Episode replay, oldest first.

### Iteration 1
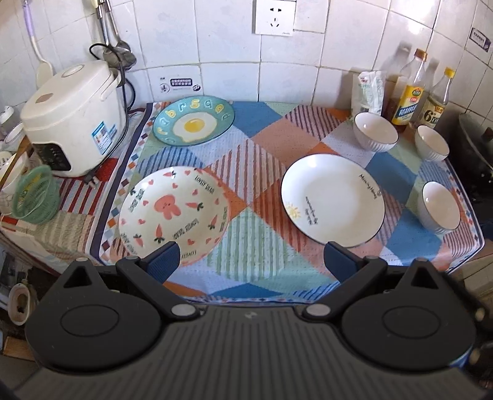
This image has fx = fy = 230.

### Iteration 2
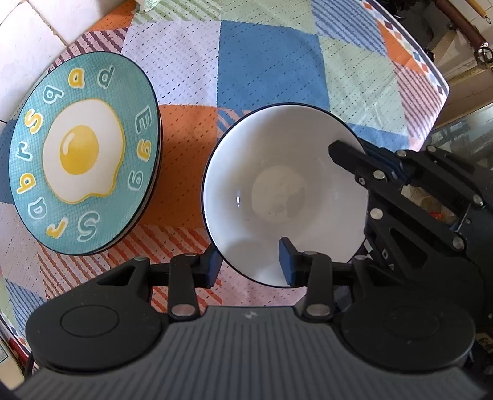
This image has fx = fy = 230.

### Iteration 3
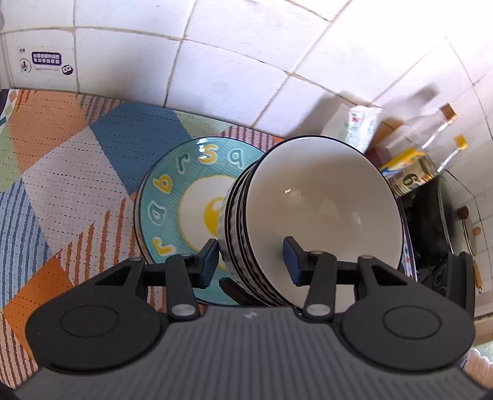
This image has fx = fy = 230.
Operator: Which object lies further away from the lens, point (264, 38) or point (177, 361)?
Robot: Point (264, 38), by depth.
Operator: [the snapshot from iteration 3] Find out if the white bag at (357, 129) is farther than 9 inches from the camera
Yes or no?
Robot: yes
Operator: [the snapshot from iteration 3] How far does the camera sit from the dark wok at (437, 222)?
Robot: The camera is 17.2 inches from the dark wok at (437, 222).
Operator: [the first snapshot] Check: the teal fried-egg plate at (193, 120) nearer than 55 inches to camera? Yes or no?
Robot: yes
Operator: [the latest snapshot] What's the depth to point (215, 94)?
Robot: Depth: 12.5 inches.
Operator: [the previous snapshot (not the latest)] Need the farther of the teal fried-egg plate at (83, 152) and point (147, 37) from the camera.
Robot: Point (147, 37), it's more distant.
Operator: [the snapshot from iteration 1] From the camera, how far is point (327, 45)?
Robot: Looks like 17.8 inches.
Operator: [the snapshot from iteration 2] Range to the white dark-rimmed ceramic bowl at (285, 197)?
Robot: That's 6.5 inches.
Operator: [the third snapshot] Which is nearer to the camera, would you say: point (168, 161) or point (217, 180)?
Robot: Point (168, 161) is the nearer one.
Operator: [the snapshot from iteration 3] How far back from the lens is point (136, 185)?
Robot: It's roughly 10.3 inches from the lens.
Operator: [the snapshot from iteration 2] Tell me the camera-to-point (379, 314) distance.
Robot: Roughly 2.0 inches from the viewpoint.
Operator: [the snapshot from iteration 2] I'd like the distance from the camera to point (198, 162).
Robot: 8.7 inches, roughly.
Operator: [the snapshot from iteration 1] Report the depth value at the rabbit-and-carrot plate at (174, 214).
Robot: The rabbit-and-carrot plate at (174, 214) sits about 16.5 inches away.
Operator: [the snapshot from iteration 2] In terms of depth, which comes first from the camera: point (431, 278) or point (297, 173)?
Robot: Point (431, 278), it seems.
